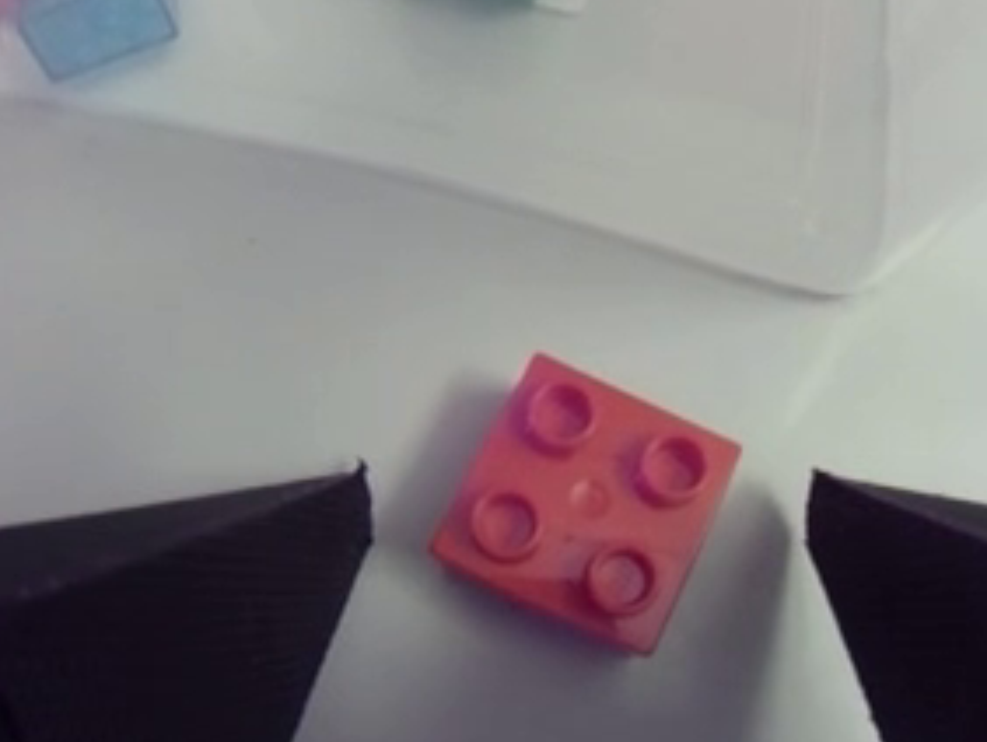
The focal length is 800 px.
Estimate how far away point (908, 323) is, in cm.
13.7
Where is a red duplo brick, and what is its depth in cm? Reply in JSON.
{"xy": [596, 484], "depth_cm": 10.1}
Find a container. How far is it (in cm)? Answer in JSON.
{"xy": [673, 113], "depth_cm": 15.2}
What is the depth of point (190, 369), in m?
0.122
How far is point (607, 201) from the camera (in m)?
0.142
